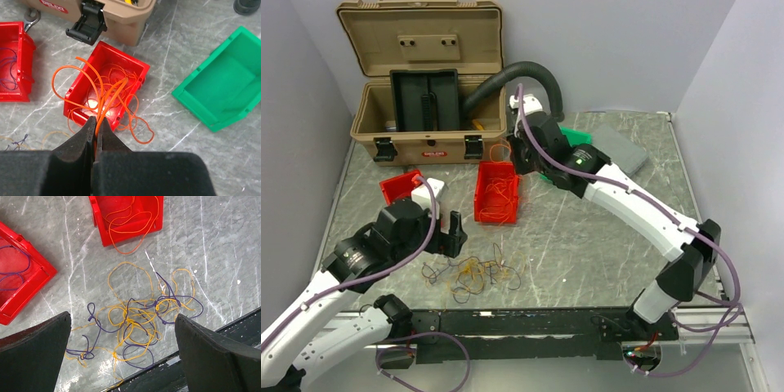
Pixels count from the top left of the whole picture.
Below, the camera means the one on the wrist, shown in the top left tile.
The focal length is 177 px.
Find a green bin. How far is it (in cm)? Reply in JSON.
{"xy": [230, 81], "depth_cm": 40.4}
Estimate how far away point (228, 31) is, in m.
0.42
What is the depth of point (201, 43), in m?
0.43
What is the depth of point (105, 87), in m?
0.43
